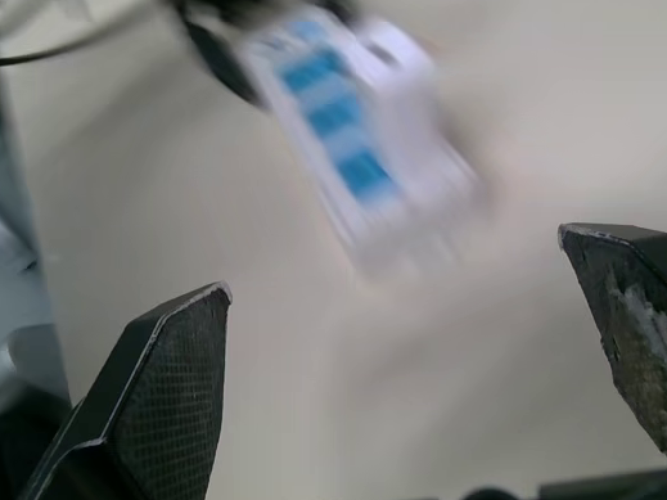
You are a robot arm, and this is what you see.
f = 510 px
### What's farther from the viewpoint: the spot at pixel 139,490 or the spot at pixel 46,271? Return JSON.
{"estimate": "spot at pixel 46,271"}

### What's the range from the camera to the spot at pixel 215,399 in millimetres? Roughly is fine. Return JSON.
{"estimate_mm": 90}

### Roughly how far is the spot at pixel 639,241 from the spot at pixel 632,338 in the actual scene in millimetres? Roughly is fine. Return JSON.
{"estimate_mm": 15}

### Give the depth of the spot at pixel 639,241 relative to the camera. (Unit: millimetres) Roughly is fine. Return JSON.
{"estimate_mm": 75}

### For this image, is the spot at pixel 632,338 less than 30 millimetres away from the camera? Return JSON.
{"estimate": false}

